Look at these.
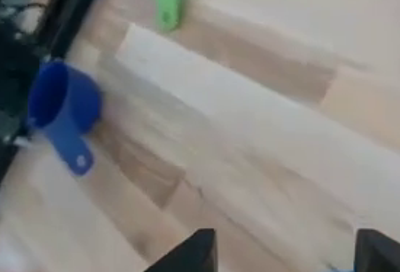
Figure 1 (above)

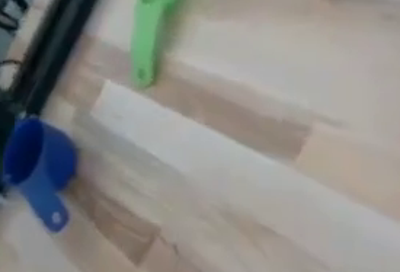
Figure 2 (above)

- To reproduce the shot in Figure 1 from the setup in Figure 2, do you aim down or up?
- down
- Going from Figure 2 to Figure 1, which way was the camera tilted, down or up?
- down
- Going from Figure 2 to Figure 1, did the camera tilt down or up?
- down
